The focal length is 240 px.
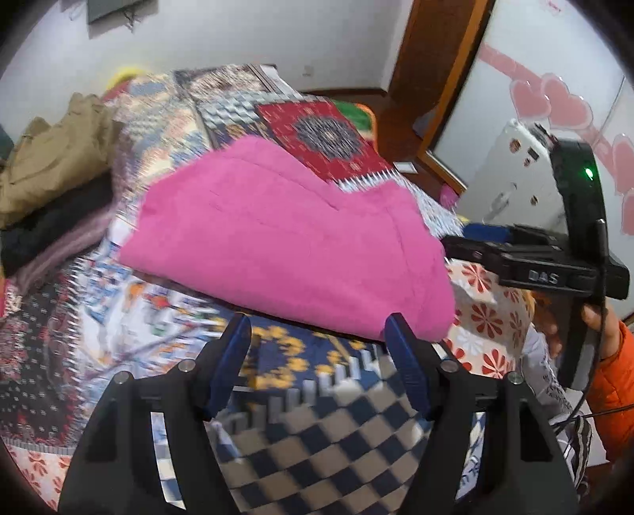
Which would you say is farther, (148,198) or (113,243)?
(113,243)

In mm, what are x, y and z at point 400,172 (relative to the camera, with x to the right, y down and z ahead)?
(468, -470, 1264)

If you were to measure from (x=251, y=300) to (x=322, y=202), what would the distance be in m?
0.104

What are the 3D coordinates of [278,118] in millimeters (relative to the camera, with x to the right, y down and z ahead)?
(-65, -229, 357)

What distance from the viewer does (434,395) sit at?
0.207ft

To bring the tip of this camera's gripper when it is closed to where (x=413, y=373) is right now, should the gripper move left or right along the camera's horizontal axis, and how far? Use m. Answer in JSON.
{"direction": "right", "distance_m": 0.036}

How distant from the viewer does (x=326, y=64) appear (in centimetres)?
150.3

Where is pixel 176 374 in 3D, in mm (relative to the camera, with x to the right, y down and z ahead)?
(-49, 41, 67)

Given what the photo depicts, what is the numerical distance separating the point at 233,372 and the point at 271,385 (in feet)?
0.144

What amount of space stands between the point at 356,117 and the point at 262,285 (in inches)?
16.48

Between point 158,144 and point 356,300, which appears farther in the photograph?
point 158,144

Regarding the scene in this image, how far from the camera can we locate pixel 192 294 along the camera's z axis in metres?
0.167

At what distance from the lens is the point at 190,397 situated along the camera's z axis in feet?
0.195

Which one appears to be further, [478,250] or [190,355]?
[478,250]

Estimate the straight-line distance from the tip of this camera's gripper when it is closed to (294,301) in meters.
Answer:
0.022

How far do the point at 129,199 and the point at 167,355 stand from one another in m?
0.229

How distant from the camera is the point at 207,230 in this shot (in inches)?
6.35

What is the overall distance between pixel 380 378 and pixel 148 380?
0.124 m

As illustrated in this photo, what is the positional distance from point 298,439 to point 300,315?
76mm

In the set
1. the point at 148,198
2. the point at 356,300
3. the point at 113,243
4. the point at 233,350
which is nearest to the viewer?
the point at 233,350

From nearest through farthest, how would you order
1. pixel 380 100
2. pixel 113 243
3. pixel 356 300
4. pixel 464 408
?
pixel 464 408 < pixel 356 300 < pixel 113 243 < pixel 380 100

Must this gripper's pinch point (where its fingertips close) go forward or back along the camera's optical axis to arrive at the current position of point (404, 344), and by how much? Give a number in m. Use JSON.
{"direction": "back", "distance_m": 0.039}

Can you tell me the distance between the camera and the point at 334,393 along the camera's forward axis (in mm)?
122

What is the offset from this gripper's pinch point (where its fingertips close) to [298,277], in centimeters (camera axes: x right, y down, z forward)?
(-1.1, -2.2, 1.9)

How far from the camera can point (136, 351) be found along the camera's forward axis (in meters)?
0.130

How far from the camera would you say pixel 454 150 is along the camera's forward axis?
1128mm

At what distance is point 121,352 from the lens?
12.8cm
